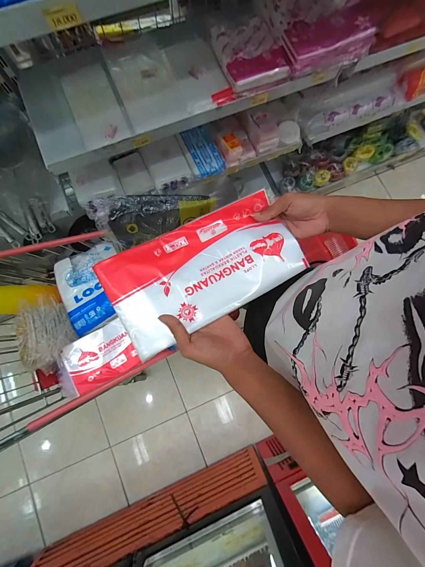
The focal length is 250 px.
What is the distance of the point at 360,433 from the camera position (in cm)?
22.6

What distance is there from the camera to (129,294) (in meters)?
0.366

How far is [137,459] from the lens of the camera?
1.215 m

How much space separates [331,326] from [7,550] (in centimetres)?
175.1

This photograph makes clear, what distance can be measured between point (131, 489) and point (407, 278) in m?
1.483

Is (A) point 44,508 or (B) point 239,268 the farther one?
(A) point 44,508

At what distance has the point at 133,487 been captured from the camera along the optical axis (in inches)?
47.24

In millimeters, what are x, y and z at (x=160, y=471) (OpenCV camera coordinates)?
(-250, 901, 1211)

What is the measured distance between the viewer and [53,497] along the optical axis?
3.835 ft

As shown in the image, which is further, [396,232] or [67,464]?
[67,464]

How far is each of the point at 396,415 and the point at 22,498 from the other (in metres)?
1.754

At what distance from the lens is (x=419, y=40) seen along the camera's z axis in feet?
2.480

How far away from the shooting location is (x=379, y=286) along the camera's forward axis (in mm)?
262

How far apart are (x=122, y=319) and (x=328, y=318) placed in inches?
10.81

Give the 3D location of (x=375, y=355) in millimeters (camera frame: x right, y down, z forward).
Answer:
(157, 70, 244)

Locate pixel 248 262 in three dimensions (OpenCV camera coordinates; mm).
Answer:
(56, -32, 397)

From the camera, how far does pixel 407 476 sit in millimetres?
176

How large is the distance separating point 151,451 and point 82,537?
0.389 meters

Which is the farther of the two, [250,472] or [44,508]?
[44,508]

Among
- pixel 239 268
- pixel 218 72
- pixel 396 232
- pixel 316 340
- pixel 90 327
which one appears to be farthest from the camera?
pixel 218 72

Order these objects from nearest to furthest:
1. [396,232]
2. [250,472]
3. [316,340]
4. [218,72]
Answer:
[396,232]
[316,340]
[218,72]
[250,472]

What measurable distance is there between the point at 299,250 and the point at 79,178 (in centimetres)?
76.3

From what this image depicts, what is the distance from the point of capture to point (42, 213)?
29.95 inches
